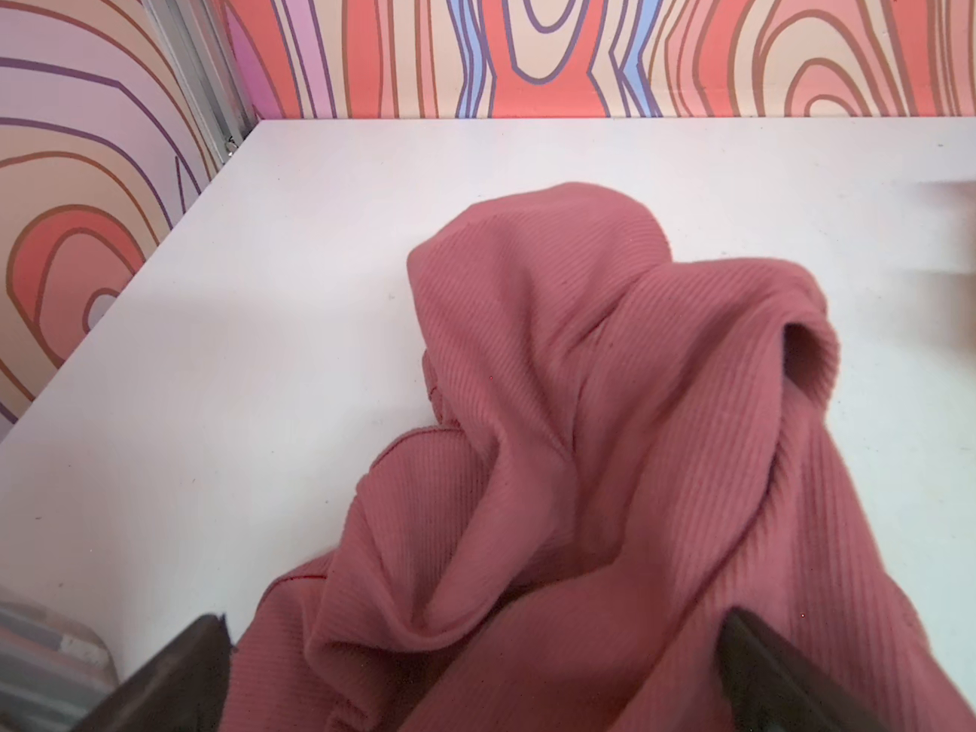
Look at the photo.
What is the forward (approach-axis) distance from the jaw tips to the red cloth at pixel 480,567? 0.030 meters.
